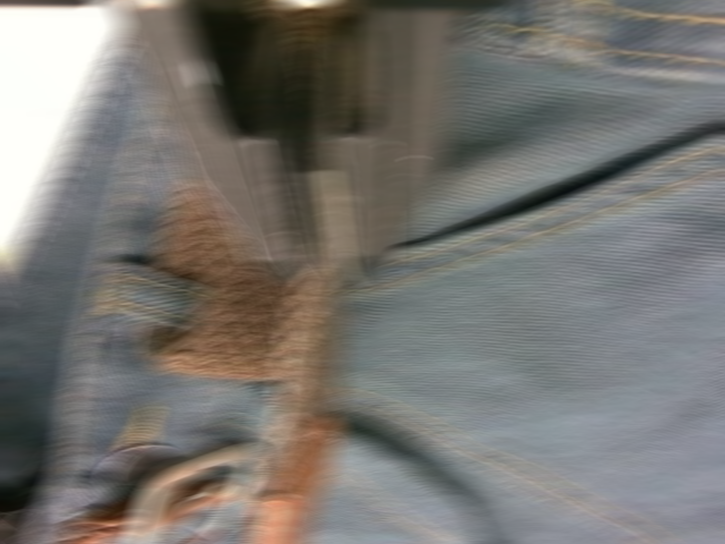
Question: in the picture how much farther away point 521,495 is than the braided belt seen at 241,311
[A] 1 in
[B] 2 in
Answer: B

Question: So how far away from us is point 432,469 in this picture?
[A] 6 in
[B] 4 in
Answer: A

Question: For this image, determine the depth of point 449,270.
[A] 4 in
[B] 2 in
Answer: A

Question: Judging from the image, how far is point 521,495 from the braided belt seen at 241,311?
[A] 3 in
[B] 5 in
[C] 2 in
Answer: B

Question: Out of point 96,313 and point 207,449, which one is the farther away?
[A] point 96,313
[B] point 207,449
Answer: B

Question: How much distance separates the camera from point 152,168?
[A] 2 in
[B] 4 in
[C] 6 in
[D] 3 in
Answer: B

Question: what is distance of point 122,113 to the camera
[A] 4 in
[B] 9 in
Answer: A

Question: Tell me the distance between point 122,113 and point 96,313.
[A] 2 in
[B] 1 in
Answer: A

